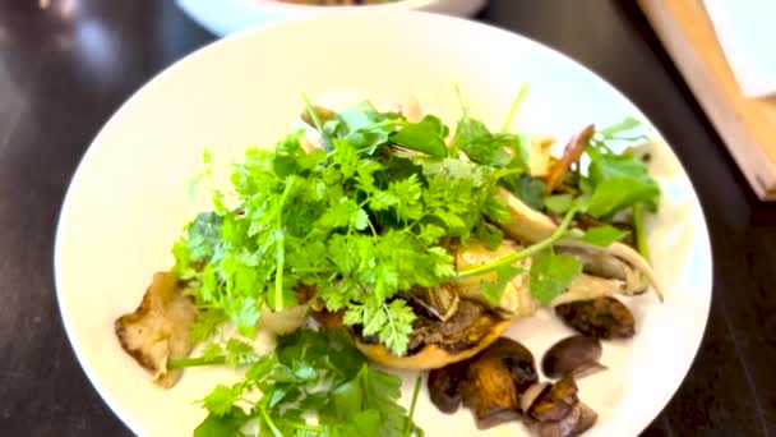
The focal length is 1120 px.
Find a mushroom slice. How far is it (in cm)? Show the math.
Location: (546, 226)
Opposite edges: (499, 194), (661, 289)
Apparent size = √((661 − 499)² + (289 − 194)²) = 188 px
Physical size ≈ 7.0 cm
Depth = focal length × physical size / apparent size = 1120 × 7.0 / 188 = 41.7 cm
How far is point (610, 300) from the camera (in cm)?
42.7
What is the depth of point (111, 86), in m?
0.51
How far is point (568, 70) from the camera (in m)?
0.47
